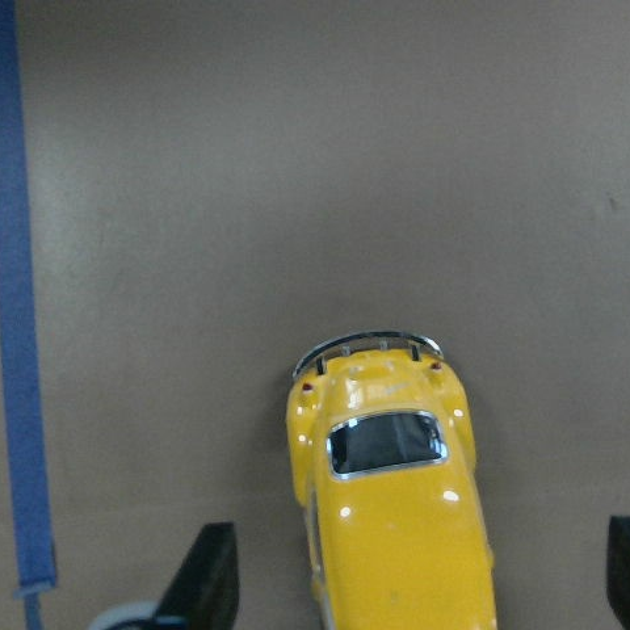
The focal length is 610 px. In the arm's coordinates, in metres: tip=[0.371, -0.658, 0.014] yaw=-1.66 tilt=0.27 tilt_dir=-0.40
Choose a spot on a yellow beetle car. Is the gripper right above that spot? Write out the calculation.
Yellow beetle car: pixel (377, 414)
Where the gripper would land: (417, 534)
Gap right in the image ≈ -0.012 m
Gap up in the image ≈ 0.032 m
Image right, in the arm's axes = (cos(yaw), sin(yaw)) = (cos(-1.66), sin(-1.66)) = (-0.089, -0.996)
Image up, in the arm's axes = (-sin(yaw), cos(yaw)) = (0.996, -0.089)
Move = gap right × image right + gap up × image up = -0.012 × (-0.089, -0.996) + 0.032 × (0.996, -0.089) = (0.033, 0.009) m
Target = tip + move = (0.371, -0.658) + (0.033, 0.009) = (0.404, -0.649) m
Distance to move = √(0.033² + 0.009²) = 0.034 m
Lined up (within 0.02 m)? 0.034 ≥ 0.02, so no
